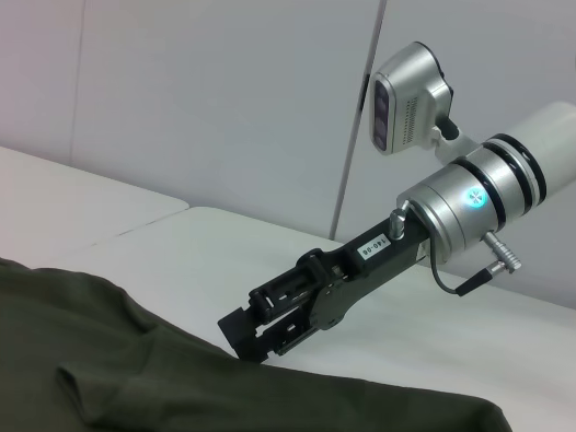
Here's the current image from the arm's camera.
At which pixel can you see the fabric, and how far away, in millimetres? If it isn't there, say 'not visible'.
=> column 229, row 389, 432 mm
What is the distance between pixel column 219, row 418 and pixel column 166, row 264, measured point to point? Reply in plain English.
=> A straight line from pixel column 219, row 418 to pixel column 166, row 264 would be 268 mm long.
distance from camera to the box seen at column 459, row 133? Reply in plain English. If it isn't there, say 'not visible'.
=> not visible
